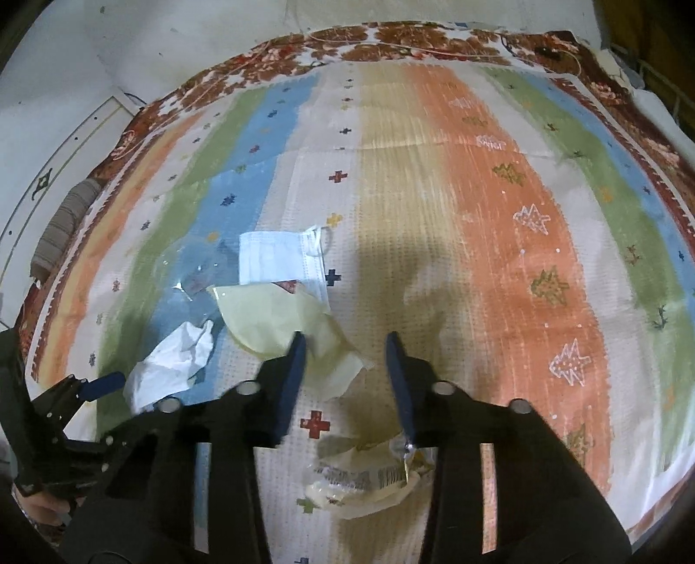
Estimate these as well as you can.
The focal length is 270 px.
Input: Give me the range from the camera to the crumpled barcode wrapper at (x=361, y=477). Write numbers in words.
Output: twelve centimetres
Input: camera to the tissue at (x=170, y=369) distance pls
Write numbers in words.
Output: eighteen centimetres
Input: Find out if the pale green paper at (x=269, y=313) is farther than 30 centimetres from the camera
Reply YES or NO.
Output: NO
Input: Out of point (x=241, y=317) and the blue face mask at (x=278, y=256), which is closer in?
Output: point (x=241, y=317)
